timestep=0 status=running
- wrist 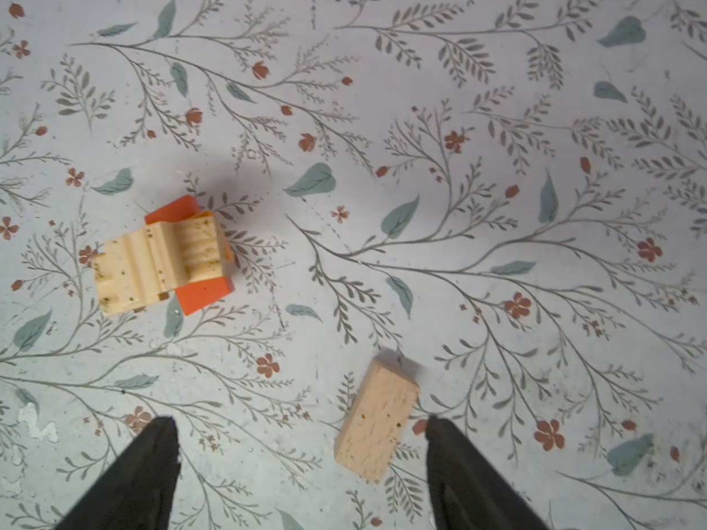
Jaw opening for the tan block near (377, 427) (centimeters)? 3.3 cm
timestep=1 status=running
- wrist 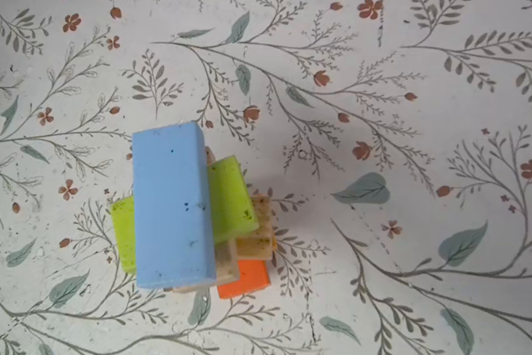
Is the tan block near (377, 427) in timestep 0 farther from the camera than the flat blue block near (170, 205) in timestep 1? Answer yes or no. yes
